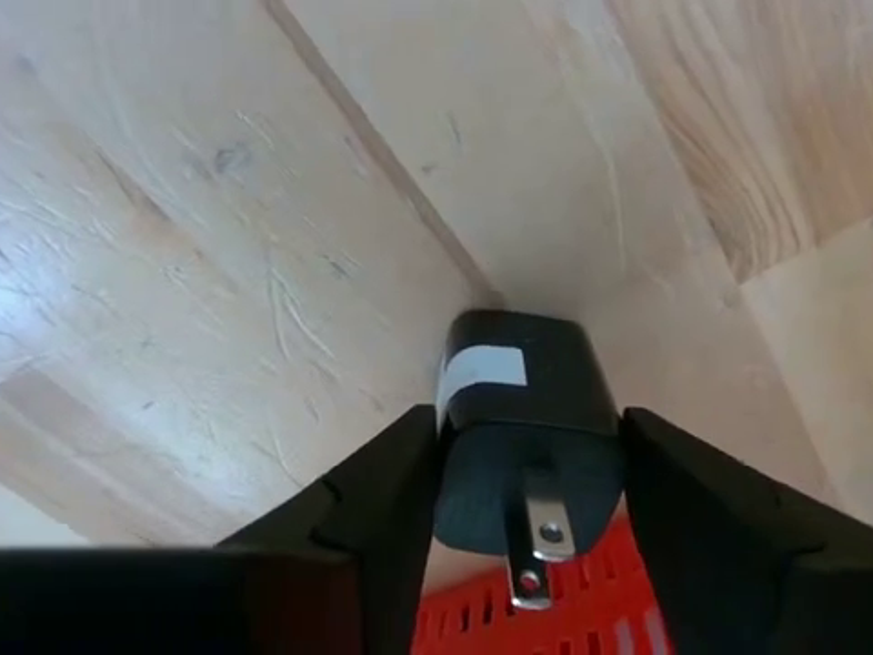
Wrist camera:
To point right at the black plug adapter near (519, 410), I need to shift 0.003 m to the left and 0.010 m up.
